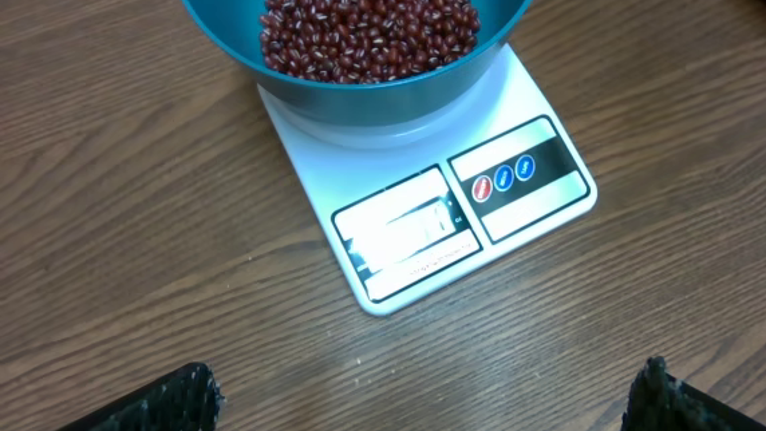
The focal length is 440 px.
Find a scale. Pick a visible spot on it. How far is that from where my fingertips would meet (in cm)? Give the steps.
Where the fingertips would meet: pixel (425, 389), depth: about 9.5 cm
Scale: pixel (438, 189), depth: about 24.6 cm
Forward = object depth - fingertip depth = 24.6 - 9.5 = 15.1 cm
Right of the fingertips: about 0.6 cm
Down from the fingertips: about -6.0 cm
Total distance = sqrt(forward^2 + right^2 + down^2) = sqrt(15.1^2 + 0.6^2 + (-6.0)^2) = 16.3 cm
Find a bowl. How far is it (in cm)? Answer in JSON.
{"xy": [382, 105], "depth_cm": 18.9}
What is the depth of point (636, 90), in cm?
29.1
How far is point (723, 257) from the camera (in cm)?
25.8
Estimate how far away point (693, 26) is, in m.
0.306
